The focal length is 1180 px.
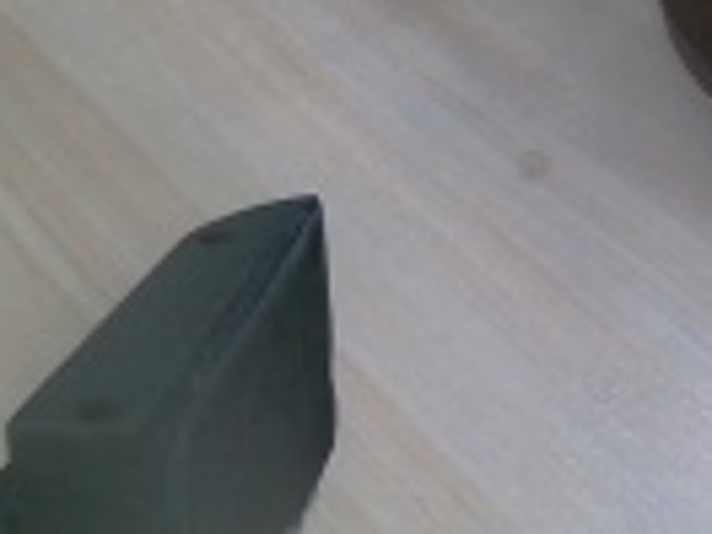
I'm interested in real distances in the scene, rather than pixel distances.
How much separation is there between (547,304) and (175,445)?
0.111 metres

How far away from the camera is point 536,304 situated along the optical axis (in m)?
0.172

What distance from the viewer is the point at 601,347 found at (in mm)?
164

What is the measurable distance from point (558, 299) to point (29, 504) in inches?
4.49

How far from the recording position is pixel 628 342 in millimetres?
162

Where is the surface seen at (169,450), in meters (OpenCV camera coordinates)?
(-0.009, 0.010, 0.066)

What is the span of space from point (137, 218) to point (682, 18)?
100 millimetres

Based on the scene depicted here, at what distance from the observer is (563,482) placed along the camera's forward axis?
154 millimetres

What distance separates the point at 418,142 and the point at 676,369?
0.216 ft

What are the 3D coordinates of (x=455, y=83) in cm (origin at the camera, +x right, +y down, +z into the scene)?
(1.8, -3.2, 20.7)

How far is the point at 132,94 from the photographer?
0.784 ft

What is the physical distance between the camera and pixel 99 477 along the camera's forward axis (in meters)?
0.067

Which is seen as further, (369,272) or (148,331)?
(369,272)

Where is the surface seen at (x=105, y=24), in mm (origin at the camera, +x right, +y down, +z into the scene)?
(-50, -51, 257)

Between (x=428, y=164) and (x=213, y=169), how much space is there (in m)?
0.041

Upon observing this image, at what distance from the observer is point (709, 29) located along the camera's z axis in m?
0.177

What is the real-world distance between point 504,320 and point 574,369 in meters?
0.014

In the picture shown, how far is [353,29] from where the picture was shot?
8.89 inches

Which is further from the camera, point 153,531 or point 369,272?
point 369,272

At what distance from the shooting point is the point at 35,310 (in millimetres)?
212
